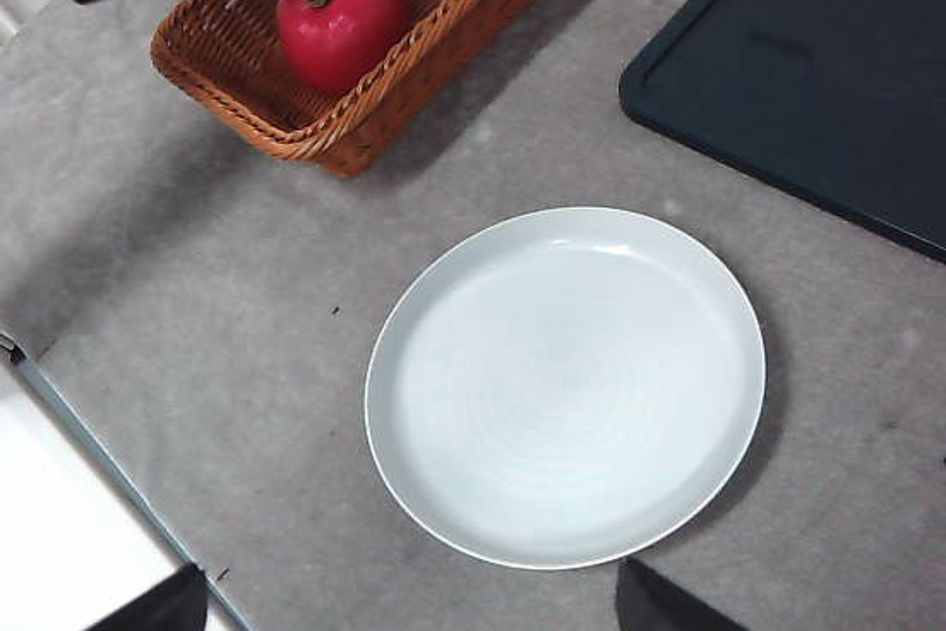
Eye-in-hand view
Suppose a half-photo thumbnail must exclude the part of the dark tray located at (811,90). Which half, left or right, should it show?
left

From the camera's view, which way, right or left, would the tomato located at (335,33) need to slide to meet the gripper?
right

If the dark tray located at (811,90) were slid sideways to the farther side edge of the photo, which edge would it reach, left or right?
left

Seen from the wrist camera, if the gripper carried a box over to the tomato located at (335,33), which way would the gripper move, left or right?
left

